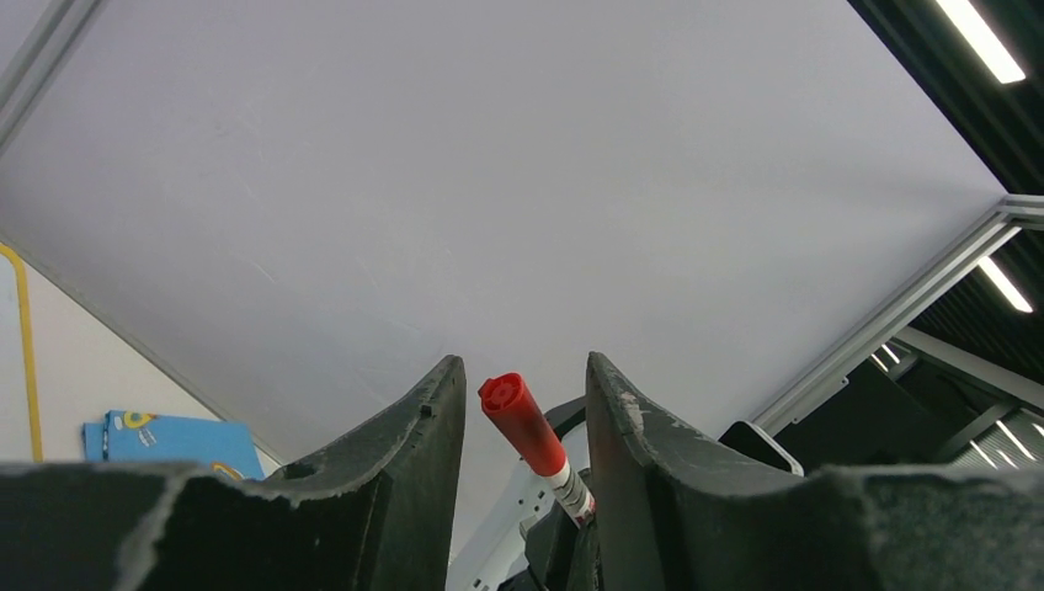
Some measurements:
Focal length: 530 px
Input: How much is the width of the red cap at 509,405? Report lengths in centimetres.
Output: 1.1 cm
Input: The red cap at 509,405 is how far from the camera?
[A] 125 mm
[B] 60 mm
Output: [A]
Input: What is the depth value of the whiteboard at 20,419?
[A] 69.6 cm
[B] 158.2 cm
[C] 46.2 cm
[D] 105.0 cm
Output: [C]
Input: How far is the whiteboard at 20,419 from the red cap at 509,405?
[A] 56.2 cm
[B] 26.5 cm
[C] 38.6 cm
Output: [A]
